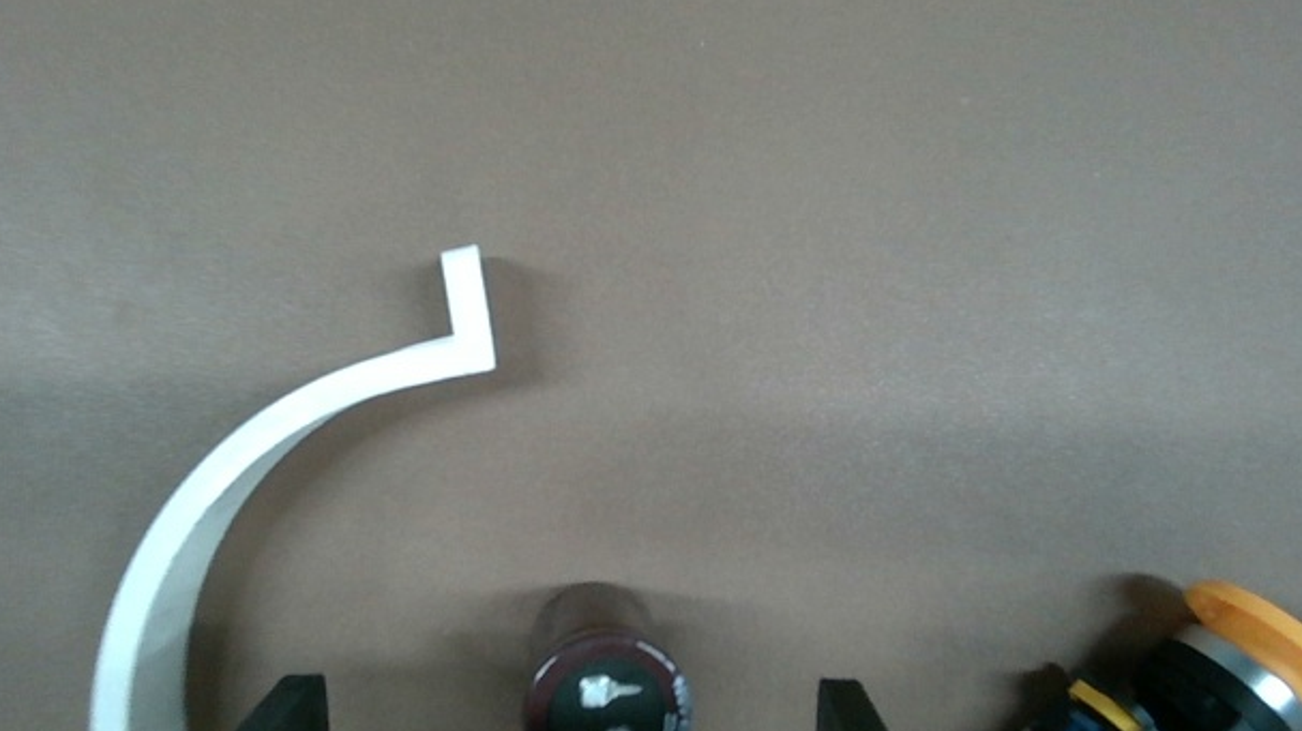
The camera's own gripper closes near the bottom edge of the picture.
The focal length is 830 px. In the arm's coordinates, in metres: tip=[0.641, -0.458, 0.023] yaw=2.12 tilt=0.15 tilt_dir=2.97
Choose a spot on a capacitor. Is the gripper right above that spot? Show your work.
Capacitor: pixel (608, 717)
Spot straight below the gripper: (572, 726)
Error right in the picture ≈ 0.006 m
Error up in the picture ≈ 0.008 m
Picture right, in the arm's axes = (cos(yaw), sin(yaw)) = (cos(2.12), sin(2.12)) = (-0.522, 0.853)
Picture up, in the arm's axes = (-sin(yaw), cos(yaw)) = (-0.853, -0.522)
Move = error right * picture right + error up * picture up = 0.006 * (-0.522, 0.853) + 0.008 * (-0.853, -0.522) = (-0.010, 0.001) m
Target = tip + move = (0.641, -0.458) + (-0.010, 0.001) = (0.631, -0.457) m
Distance to move = sqrt((-0.010)^2 + 0.001^2) = 0.010 m
Lined up (within 0.02 m)? 0.010 < 0.02, so yes
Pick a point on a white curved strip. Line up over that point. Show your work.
White curved strip: pixel (213, 511)
Spot straight below the gripper: (572, 726)
Error right in the picture ≈ -0.069 m
Error up in the picture ≈ 0.045 m
Picture right, in the arm's axes = (cos(yaw), sin(yaw)) = (cos(2.12), sin(2.12)) = (-0.522, 0.853)
Picture up, in the arm's axes = (-sin(yaw), cos(yaw)) = (-0.853, -0.522)
Move = error right * picture right + error up * picture up = -0.069 * (-0.522, 0.853) + 0.045 * (-0.853, -0.522) = (-0.002, -0.082) m
Target = tip + move = (0.641, -0.458) + (-0.002, -0.082) = (0.639, -0.540) m
Distance to move = sqrt((-0.002)^2 + (-0.082)^2) = 0.082 m
Lined up before moving (within 0.02 m)? 0.082 >= 0.02, so no
